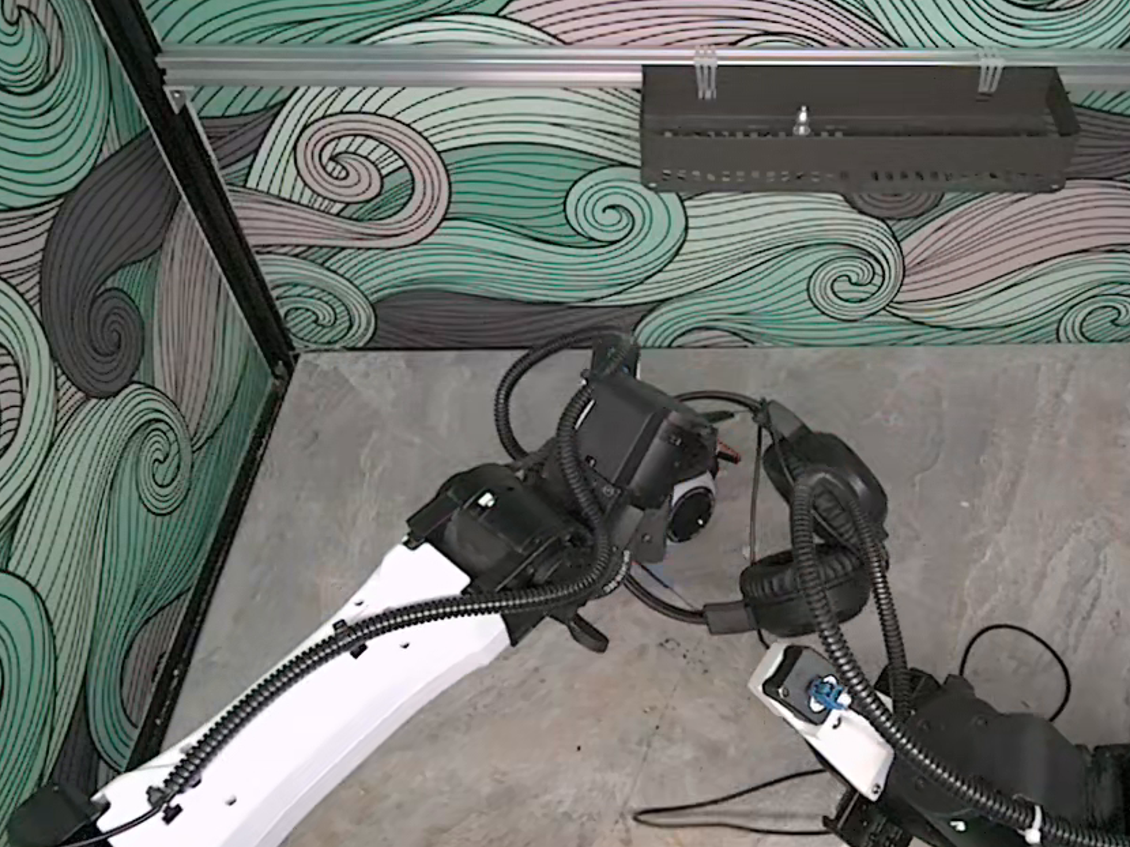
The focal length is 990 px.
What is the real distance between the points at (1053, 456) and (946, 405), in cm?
13.7
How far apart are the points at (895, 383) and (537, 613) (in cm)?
79.1
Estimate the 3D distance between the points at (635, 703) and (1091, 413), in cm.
66.0
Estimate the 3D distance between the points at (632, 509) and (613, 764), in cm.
43.0
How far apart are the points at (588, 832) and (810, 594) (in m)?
0.54
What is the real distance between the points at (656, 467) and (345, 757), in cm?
21.5
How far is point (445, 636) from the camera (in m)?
0.46
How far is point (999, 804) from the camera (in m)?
0.41
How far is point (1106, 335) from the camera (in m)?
1.28
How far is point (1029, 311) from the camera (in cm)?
126.0
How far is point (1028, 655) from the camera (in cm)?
97.6
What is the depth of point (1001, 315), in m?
1.26
